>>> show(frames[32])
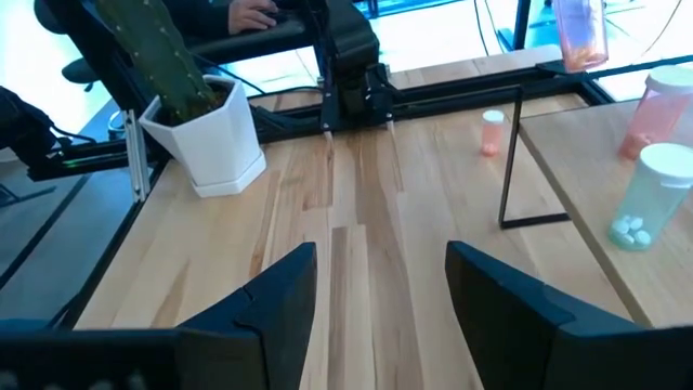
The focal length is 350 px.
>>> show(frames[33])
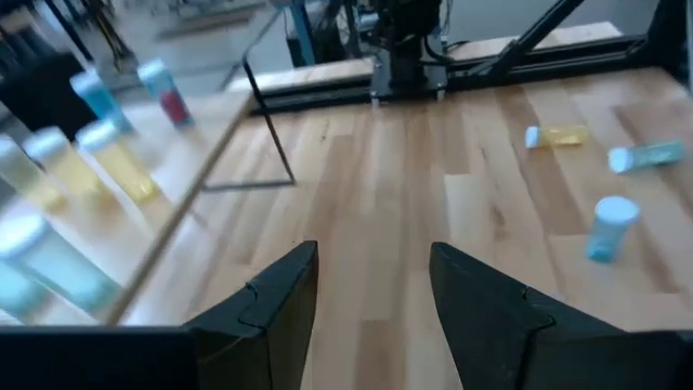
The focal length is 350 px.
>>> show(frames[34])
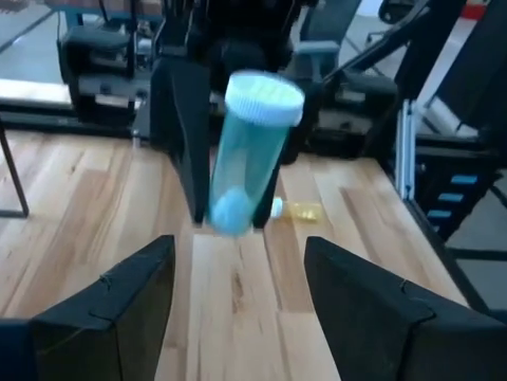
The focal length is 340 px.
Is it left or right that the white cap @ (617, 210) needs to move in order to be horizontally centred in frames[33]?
left
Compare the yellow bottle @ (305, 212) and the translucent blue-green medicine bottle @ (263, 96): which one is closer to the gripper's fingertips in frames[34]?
the translucent blue-green medicine bottle
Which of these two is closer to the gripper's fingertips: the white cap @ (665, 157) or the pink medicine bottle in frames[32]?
the white cap
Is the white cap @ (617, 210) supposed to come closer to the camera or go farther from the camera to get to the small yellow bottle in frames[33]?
farther
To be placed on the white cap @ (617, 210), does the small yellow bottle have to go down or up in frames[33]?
down
